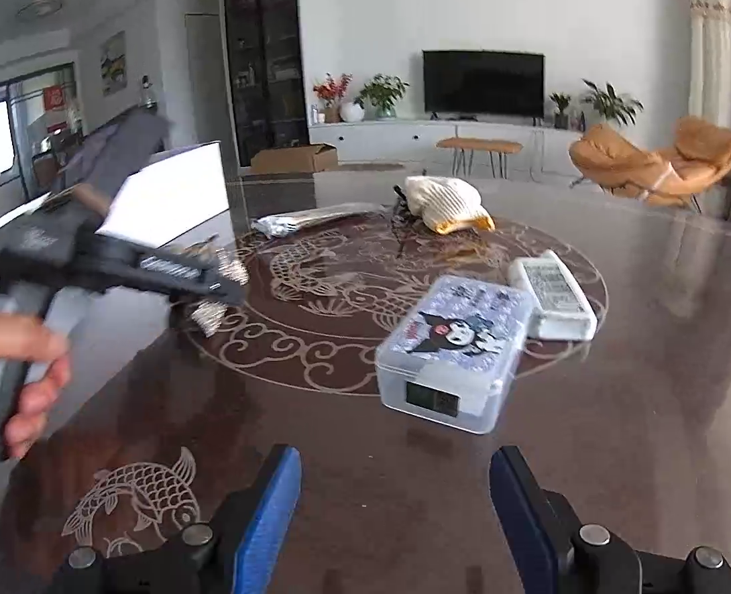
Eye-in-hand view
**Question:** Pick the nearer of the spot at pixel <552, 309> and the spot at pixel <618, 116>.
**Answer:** The spot at pixel <552, 309>

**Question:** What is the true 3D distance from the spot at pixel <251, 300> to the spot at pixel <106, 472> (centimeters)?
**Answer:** About 18 cm

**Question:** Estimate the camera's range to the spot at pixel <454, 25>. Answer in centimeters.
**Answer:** About 251 cm

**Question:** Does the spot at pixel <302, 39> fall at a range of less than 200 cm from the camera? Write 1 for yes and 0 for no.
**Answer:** 0

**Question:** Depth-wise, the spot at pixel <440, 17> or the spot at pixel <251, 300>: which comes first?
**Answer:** The spot at pixel <251, 300>

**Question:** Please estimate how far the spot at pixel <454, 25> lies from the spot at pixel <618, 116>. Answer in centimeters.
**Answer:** About 132 cm

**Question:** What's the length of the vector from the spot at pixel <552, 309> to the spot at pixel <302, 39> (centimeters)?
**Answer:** About 340 cm

